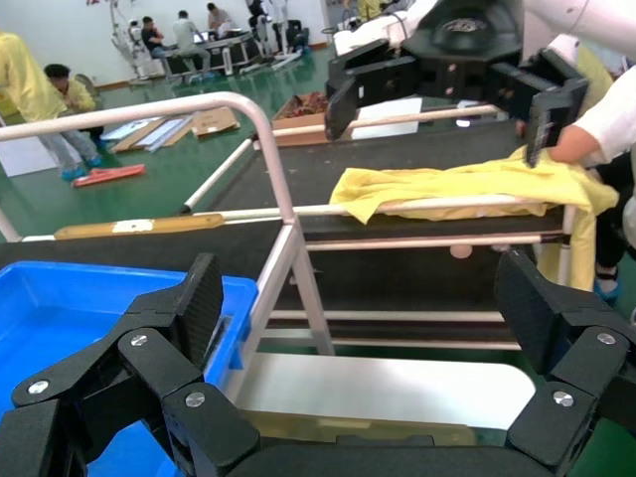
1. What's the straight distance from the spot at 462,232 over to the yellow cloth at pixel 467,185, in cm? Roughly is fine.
Roughly 13 centimeters.
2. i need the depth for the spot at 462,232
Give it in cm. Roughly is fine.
Somewhere near 114 centimeters.
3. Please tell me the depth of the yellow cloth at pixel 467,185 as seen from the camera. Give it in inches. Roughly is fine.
Estimated at 46 inches.
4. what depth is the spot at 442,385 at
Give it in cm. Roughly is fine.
It's roughly 74 centimeters from the lens.
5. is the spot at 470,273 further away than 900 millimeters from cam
Yes
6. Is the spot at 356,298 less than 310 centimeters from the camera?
Yes
